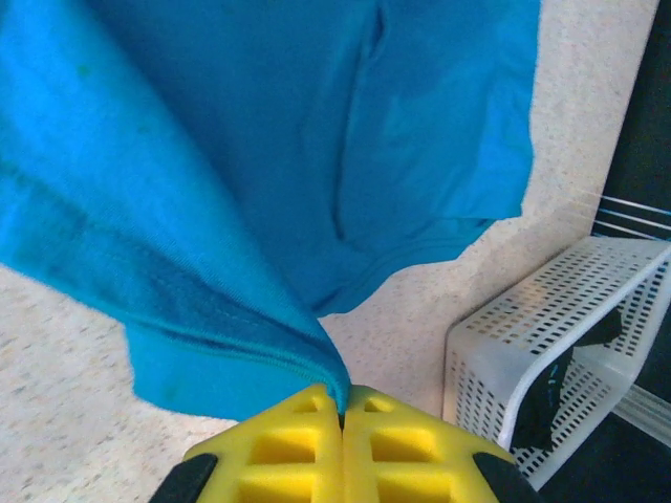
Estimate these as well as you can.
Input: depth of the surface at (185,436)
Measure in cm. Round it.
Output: 27 cm
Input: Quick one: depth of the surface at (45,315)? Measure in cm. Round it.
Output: 19 cm
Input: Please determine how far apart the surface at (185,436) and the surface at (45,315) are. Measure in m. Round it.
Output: 0.13 m
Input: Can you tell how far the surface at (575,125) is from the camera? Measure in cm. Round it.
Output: 42 cm
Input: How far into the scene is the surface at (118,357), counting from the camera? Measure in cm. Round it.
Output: 22 cm
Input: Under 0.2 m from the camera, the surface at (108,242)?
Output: yep
